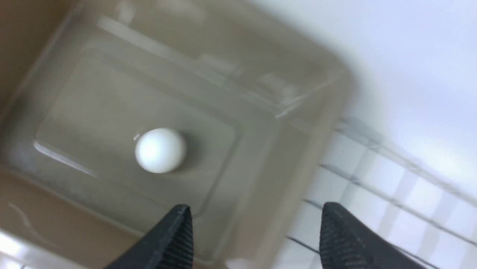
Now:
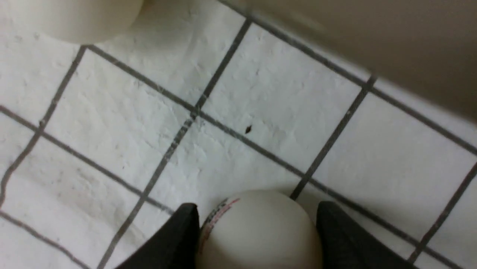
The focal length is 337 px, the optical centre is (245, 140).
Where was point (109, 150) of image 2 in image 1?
out of view
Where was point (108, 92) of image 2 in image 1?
out of view
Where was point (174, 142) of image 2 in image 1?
out of view
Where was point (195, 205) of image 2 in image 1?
on the gripper
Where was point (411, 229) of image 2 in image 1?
out of view
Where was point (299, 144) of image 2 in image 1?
out of view
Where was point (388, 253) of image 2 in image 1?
on the gripper
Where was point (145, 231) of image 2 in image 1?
out of view
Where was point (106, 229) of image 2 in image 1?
out of view
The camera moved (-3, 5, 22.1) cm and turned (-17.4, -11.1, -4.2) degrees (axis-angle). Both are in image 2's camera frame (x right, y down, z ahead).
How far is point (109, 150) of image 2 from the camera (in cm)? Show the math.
Same point in image 1: out of view, so can't triangulate
Depth by eye ~ 12.9 cm
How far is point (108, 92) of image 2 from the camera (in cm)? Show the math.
Same point in image 1: out of view, so can't triangulate
Depth by eye ~ 12.7 cm
